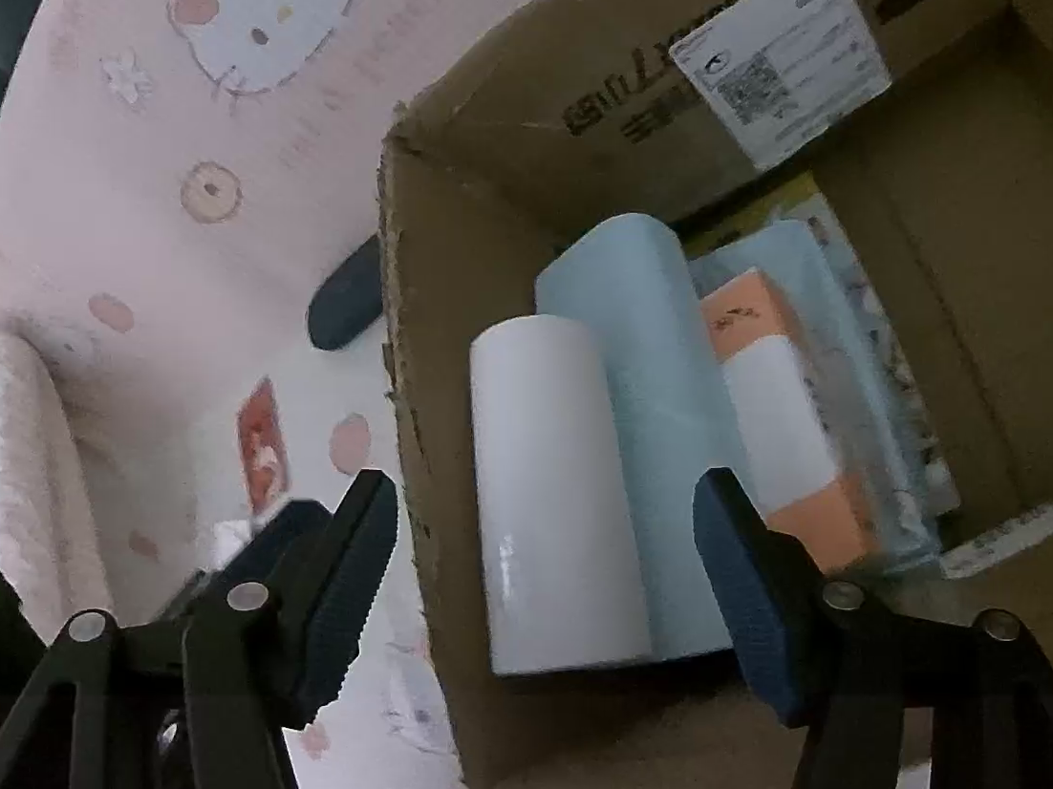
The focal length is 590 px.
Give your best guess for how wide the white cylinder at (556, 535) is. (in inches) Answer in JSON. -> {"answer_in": 1.6}
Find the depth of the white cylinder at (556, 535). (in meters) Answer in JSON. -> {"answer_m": 0.143}
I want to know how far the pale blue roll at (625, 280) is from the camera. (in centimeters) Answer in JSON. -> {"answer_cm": 20.4}
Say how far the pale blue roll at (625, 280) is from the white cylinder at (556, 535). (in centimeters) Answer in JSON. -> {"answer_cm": 9.5}
